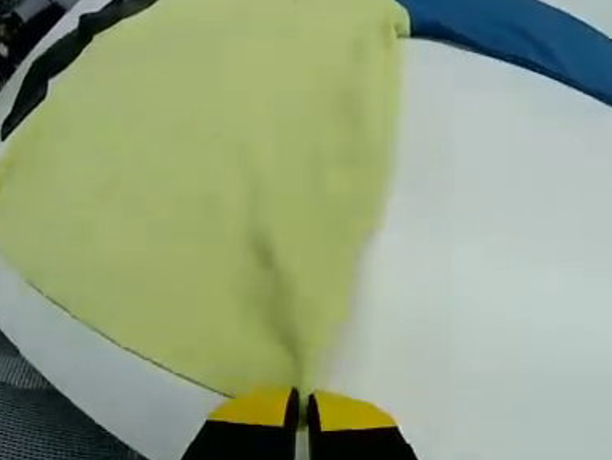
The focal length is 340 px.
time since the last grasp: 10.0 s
1. Estimate depth: the blue sleeve at [548, 42]. Measure in centimeters. Answer in a sentence.
The scene depth at the blue sleeve at [548, 42] is 17.9 centimeters.
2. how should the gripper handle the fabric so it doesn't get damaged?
pinch it gently and move it slowly so it doesn't stretch or snag.
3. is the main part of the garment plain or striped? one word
plain
4. Need depth of the shirt at [209, 153] from the camera. Measure in centimeters. Tell me briefly.
The shirt at [209, 153] sits 18.2 centimeters from the camera.
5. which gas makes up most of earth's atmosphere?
nitrogen
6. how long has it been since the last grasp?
it has been 10.0 s since the last grasp.
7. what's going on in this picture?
a gripper with yellow and black fingers is at the edge of a yellow-green garment with darker sleeves lying on a white table.
